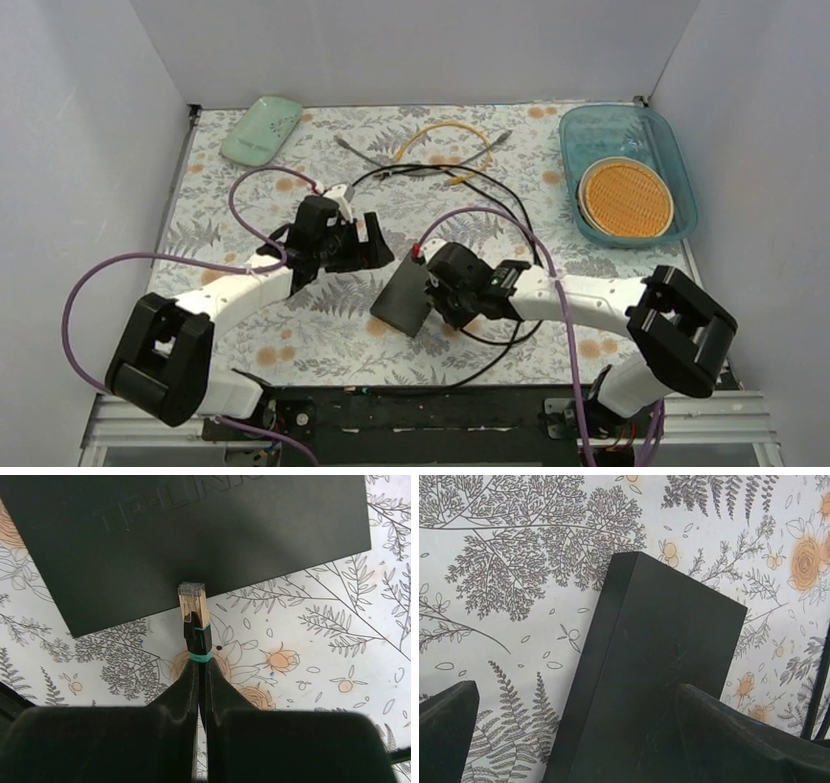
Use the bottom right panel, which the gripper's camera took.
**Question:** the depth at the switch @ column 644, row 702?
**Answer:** about 22.0 cm

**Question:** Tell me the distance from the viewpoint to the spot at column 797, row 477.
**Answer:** about 31.9 cm

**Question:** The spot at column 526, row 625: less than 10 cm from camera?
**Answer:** no

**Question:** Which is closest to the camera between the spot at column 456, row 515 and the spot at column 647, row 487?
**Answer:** the spot at column 456, row 515

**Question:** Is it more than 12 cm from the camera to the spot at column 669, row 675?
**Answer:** yes

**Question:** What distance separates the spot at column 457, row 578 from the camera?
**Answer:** about 17.4 cm

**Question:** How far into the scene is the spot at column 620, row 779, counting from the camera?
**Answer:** about 21.6 cm

